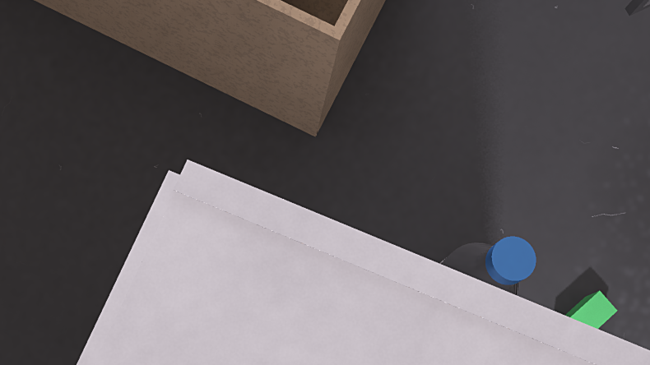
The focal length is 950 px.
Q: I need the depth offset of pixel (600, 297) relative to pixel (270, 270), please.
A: 569 millimeters
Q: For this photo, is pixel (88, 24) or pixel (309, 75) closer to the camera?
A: pixel (309, 75)
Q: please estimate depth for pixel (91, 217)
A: 840 millimeters
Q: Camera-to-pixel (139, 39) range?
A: 855 millimeters
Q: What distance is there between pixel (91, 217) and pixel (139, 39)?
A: 166 millimeters
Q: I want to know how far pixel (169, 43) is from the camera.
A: 831 millimeters
